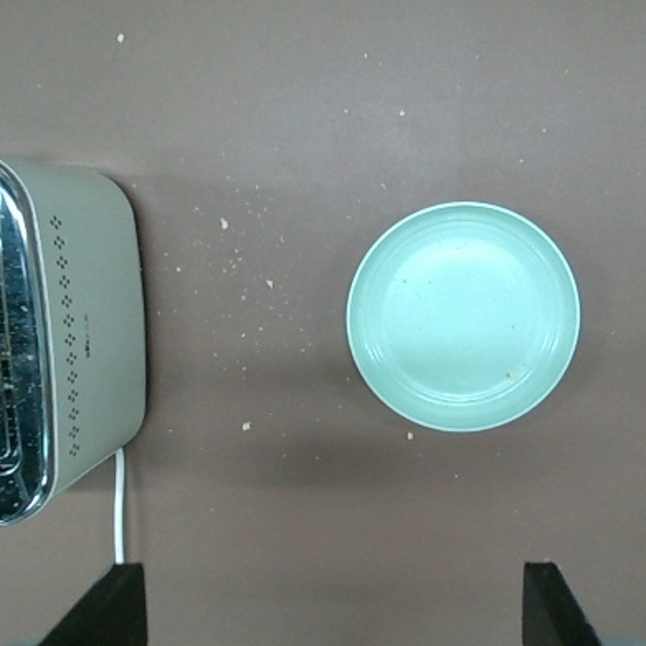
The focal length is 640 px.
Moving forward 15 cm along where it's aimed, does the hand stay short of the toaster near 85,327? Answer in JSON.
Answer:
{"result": true}
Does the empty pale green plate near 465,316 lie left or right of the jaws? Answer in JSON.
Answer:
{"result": "right"}
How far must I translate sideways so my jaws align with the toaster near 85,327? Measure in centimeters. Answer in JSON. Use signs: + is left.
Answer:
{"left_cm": 19.8}
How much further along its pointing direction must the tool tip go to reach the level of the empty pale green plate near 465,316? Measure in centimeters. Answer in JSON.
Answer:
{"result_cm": 40.5}
